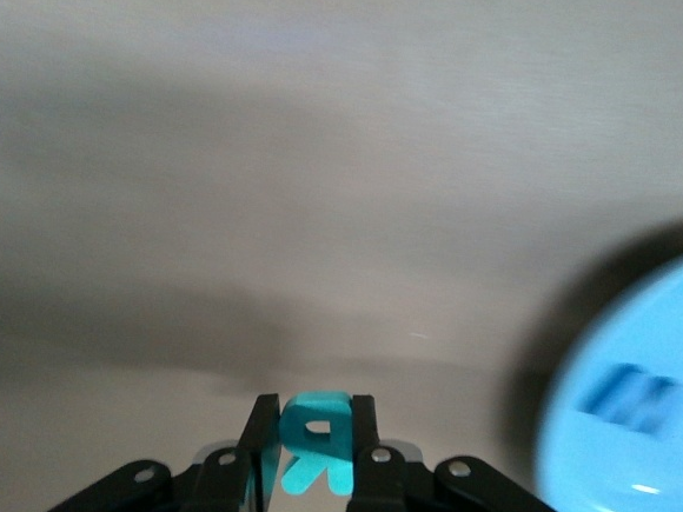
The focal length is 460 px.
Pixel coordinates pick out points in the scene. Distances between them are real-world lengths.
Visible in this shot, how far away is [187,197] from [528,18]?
0.481 feet

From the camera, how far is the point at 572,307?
8.06 inches

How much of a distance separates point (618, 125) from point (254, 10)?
0.149m

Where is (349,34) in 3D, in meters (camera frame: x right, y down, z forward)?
(0.003, -0.081, 0.166)

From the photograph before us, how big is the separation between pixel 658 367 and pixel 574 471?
6.5cm

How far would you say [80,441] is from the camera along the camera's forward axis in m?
0.213

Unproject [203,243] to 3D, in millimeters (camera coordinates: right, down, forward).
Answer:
(-57, -5, 187)

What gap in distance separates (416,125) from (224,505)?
143 millimetres

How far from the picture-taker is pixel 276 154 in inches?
6.99

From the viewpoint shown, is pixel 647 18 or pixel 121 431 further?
pixel 121 431

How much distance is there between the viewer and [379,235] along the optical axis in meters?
0.190

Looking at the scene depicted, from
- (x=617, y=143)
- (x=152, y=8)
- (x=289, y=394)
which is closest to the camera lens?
(x=152, y=8)

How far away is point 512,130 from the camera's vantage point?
179 mm

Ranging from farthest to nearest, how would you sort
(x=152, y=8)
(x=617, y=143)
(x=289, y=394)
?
(x=289, y=394), (x=617, y=143), (x=152, y=8)

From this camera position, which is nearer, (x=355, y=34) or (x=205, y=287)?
(x=355, y=34)

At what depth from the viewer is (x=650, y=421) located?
0.215 metres

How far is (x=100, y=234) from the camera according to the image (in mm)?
183

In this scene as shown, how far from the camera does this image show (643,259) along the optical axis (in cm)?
19.9

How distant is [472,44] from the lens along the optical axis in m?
0.169

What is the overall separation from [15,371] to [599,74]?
0.898ft

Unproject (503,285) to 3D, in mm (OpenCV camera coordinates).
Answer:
(71, 13, 200)

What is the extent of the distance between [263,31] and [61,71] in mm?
75
